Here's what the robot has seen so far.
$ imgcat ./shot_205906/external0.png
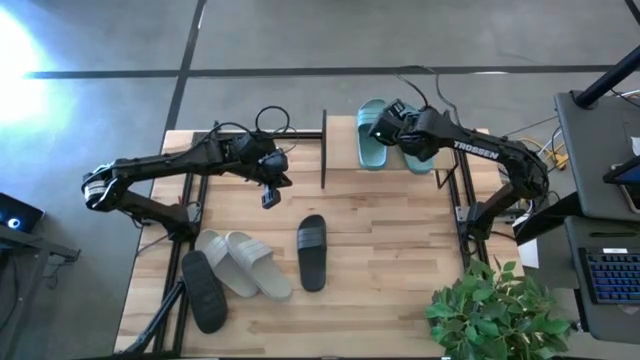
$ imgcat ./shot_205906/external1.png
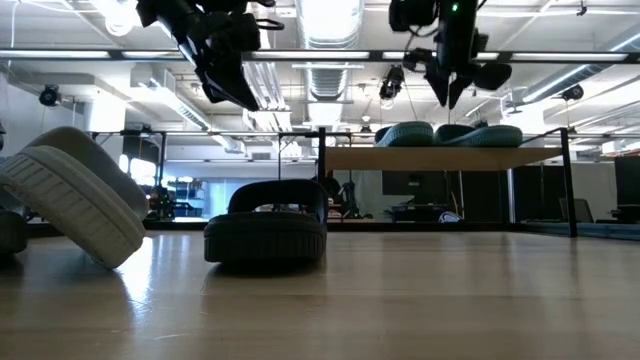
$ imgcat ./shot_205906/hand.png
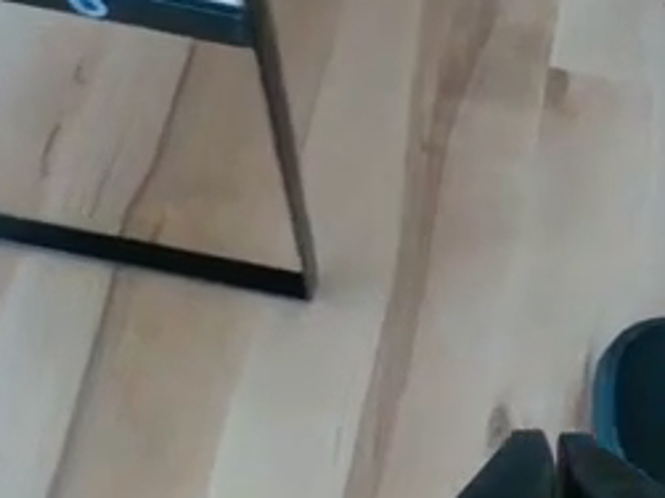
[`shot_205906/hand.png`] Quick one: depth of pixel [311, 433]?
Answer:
roughly 11.4 inches
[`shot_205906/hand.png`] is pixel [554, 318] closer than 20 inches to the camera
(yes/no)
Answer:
yes
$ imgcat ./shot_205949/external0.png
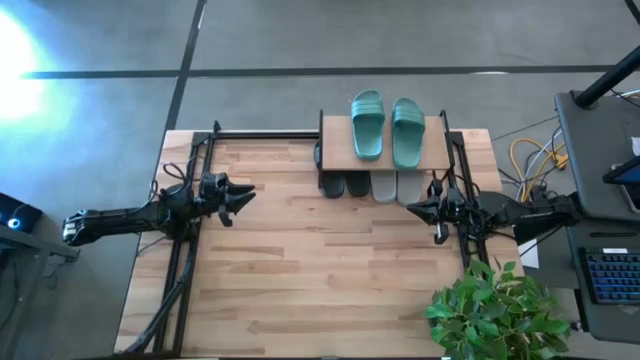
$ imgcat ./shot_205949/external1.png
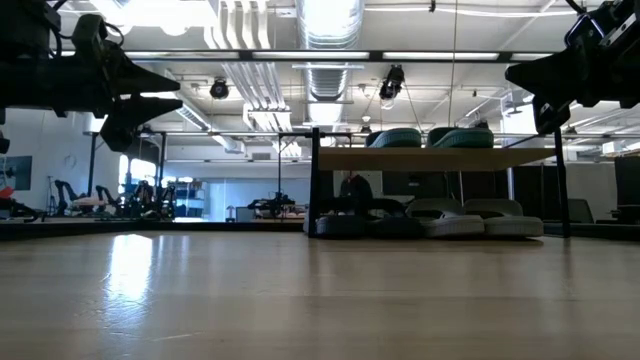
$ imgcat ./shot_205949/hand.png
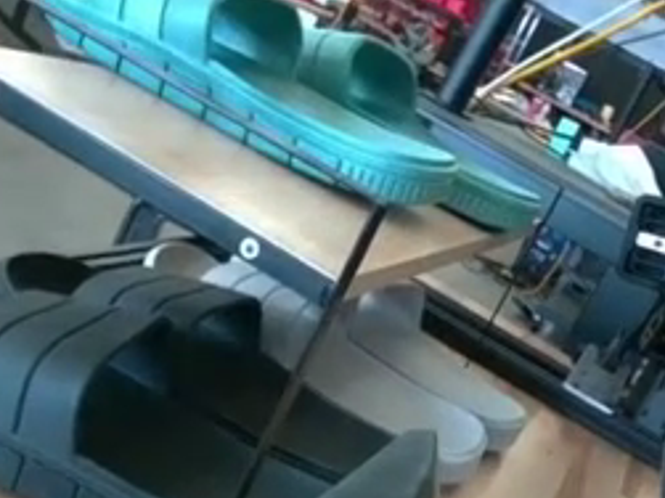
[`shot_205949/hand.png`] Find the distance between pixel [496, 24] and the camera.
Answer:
roughly 47.4 inches
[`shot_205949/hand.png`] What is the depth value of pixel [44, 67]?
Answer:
roughly 17.5 inches
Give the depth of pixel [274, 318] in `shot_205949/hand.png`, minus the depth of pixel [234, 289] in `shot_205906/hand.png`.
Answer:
8.1 inches
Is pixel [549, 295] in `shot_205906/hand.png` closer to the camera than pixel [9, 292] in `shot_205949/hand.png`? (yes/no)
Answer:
yes
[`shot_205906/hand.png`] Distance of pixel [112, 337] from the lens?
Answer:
roughly 12.2 inches
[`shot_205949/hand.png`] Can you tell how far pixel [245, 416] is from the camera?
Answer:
roughly 17.6 inches
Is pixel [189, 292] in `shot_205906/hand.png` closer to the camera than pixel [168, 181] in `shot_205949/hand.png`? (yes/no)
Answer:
yes
